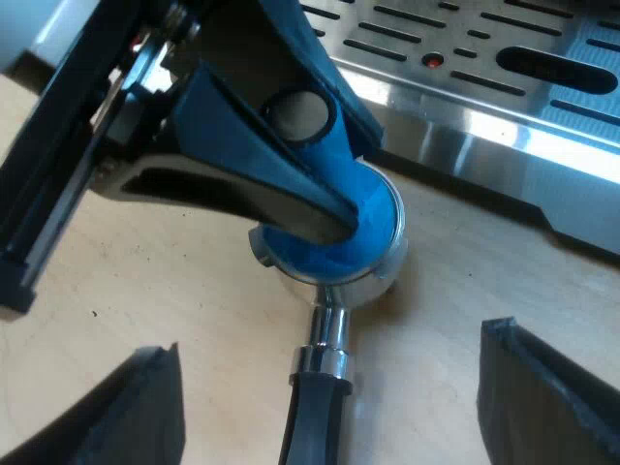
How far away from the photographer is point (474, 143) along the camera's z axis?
0.895 feet

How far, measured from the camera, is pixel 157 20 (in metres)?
0.15

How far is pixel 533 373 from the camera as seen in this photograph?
0.09m

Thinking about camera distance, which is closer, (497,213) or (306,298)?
(306,298)

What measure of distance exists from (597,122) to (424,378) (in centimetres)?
13.4

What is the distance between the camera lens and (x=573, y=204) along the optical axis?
26.2cm

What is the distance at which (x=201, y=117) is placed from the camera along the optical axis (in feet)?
0.47

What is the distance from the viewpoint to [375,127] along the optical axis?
19.8 centimetres

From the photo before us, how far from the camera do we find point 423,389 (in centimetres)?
25.9

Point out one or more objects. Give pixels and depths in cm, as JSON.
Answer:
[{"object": "tray", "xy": [485, 86], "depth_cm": 27.9}, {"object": "metal holder", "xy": [384, 273], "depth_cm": 22.8}, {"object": "tamper", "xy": [372, 219], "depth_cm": 21.1}]

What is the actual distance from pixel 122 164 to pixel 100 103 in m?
0.01

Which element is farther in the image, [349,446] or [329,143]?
[349,446]

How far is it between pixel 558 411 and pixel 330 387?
0.15 meters

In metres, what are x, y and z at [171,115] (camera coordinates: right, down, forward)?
(-0.034, -0.030, 0.138)

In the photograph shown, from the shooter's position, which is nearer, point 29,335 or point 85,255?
point 29,335

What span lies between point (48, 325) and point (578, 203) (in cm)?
26.0

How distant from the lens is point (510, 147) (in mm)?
264

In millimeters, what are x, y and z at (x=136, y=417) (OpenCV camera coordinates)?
(-27, 26, 90)
